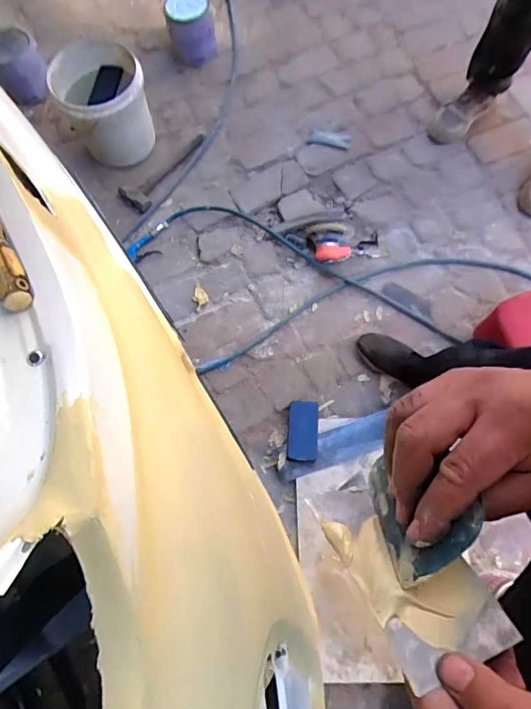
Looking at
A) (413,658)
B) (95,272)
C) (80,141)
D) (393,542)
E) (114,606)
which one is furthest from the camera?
(80,141)

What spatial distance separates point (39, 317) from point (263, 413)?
838mm

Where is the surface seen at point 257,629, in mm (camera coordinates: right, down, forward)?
(-8, 287, 486)

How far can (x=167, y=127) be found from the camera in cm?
151.1

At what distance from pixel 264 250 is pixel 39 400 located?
1.036 m

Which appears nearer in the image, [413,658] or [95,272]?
[413,658]

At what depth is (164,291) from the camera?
1.319m

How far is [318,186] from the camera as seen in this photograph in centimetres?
142.6

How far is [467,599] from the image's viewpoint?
0.904ft

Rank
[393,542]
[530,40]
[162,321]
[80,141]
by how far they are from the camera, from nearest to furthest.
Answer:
[393,542] < [162,321] < [530,40] < [80,141]

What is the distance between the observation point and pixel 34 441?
0.387 m

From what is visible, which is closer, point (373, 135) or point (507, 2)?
point (507, 2)

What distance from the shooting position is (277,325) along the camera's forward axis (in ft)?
4.192

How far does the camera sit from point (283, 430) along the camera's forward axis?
3.924ft

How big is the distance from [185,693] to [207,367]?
2.869 feet

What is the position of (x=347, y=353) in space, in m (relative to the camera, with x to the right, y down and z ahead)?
(0.220, -0.003, 1.248)

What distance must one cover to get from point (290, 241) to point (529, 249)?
26.67 inches

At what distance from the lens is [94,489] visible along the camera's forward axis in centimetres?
36.5

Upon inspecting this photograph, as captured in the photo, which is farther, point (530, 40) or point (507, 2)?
point (530, 40)

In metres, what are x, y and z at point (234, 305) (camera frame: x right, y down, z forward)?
(-0.087, -0.137, 1.306)

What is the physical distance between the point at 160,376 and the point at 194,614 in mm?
261

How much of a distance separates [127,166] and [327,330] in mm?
808

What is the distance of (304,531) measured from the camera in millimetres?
1090
